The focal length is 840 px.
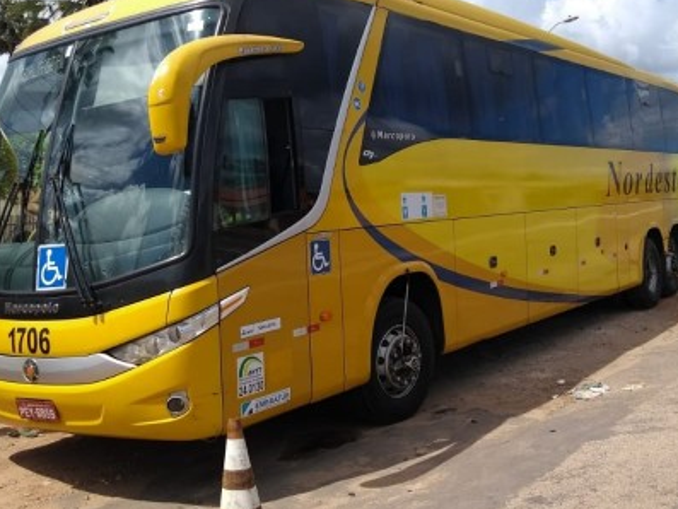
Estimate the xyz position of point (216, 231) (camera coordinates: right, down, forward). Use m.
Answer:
(-0.78, -0.15, 5.31)

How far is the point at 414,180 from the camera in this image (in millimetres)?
7194

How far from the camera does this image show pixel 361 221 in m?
6.54

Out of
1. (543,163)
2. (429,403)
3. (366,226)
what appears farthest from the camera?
(543,163)

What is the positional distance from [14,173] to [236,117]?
1.66 metres

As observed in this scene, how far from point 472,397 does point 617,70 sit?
6339 millimetres

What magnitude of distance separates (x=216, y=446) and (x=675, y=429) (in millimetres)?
3510

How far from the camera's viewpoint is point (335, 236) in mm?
6258

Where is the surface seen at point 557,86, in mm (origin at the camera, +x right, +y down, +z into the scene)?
(2613, -2013, 9993)

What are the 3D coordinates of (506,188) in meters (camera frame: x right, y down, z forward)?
(1.72, -0.68, 8.65)

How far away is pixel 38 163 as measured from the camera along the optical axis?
5.71 meters

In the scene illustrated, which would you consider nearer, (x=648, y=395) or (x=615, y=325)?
(x=648, y=395)

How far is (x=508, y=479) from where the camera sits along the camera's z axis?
5434mm

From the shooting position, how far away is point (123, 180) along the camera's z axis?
538cm

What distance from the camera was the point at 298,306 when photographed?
232 inches

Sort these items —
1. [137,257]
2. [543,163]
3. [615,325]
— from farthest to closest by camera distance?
1. [615,325]
2. [543,163]
3. [137,257]

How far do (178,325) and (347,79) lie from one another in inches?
96.3

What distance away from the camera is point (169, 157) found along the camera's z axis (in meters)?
5.31

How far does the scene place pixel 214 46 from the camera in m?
4.98

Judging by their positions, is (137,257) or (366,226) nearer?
(137,257)

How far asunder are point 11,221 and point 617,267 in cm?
848

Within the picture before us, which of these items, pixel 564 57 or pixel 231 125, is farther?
pixel 564 57

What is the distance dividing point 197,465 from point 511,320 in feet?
12.6
